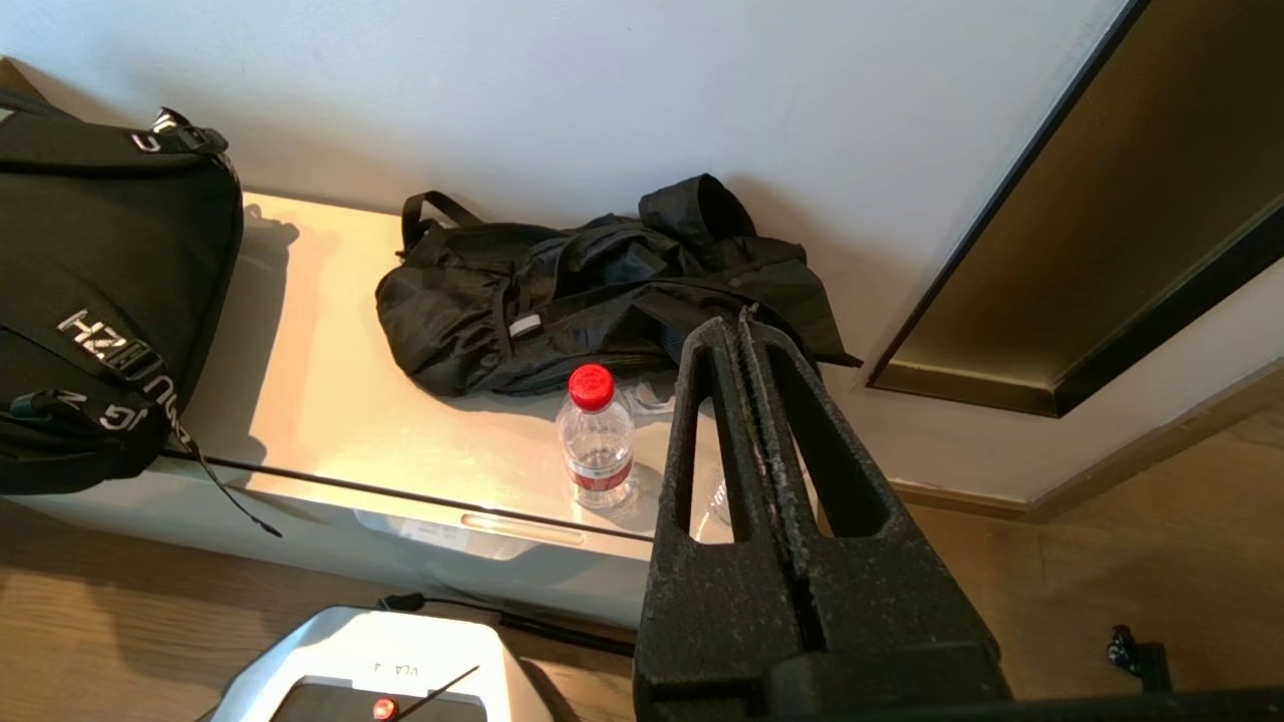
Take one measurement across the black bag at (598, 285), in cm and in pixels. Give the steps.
Actual span ≈ 43.9 cm
Endpoints: (376, 299), (812, 272)
Span in pixels = sqrt((812 - 376)^2 + (299 - 272)^2) = 437 px
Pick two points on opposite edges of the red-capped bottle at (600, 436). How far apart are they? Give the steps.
Actual span ≈ 5.7 cm
Endpoints: (562, 444), (634, 429)
Span in pixels = sqrt((634 - 562)^2 + (444 - 429)^2) = 74 px
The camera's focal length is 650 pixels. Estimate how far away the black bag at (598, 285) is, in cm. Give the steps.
Distance from the camera = focal length * actual span / span in pixels = 650 * 43.9 / 437 = 65.3 cm
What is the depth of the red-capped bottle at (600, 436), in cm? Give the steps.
Distance from the camera = focal length * actual span / span in pixels = 650 * 5.7 / 74 = 50.1 cm
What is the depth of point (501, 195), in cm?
74.1
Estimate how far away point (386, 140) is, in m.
0.698
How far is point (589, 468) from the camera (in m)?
0.518
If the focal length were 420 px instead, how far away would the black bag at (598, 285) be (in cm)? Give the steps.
Distance from the camera = focal length * actual span / span in pixels = 420 * 43.9 / 437 = 42.2 cm
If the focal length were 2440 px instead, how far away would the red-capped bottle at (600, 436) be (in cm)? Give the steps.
Distance from the camera = focal length * actual span / span in pixels = 2440 * 5.7 / 74 = 187.9 cm
